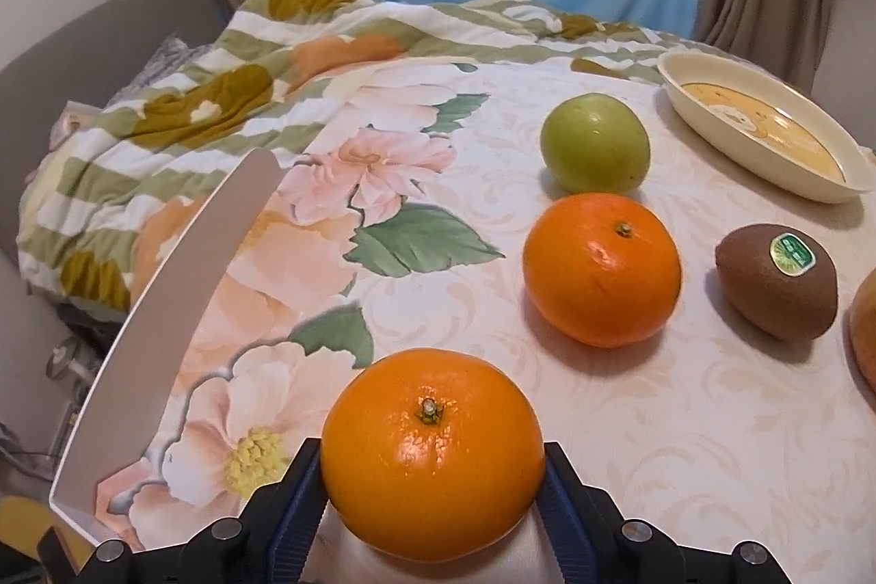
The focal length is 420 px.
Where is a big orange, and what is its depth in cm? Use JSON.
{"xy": [430, 442], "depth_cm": 9.0}
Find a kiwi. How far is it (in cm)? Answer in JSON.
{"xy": [776, 275], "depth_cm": 12.2}
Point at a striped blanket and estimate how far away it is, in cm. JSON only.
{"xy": [115, 195], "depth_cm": 58.6}
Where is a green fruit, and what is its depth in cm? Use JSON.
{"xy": [593, 142], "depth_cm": 16.3}
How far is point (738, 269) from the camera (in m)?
0.14
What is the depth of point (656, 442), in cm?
12.9
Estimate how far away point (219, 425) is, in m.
0.15
